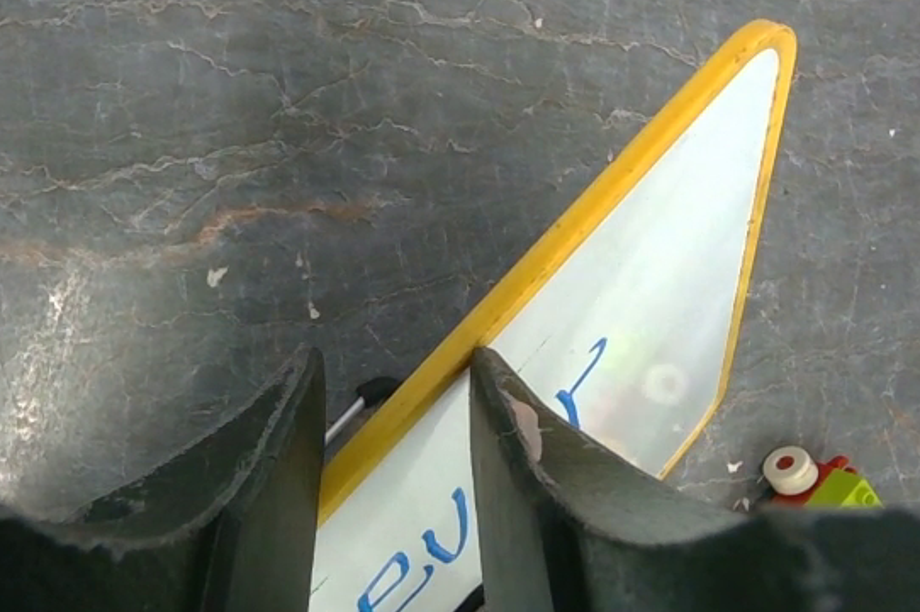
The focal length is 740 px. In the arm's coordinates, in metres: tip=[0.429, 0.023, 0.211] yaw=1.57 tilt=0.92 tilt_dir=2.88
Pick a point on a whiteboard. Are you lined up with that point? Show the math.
Whiteboard: pixel (606, 319)
Spot straight below the gripper: (395, 363)
Gap right in the image: about 0.066 m
Gap up in the image: about 0.005 m
Image right, in the arm's axes = (cos(yaw), sin(yaw)) = (cos(1.57), sin(1.57)) = (0.001, 1.000)
Image up, in the arm's axes = (-sin(yaw), cos(yaw)) = (-1.000, 0.001)
Move = gap right * image right + gap up * image up = 0.066 * (0.001, 1.000) + 0.005 * (-1.000, 0.001) = (-0.005, 0.066) m
Goal = tip + move = (0.429, 0.023) + (-0.005, 0.066) = (0.424, 0.089) m
Distance to move = sqrt((-0.005)^2 + 0.066^2) = 0.066 m
Lined up (within 0.02 m)? 0.066 >= 0.02, so no
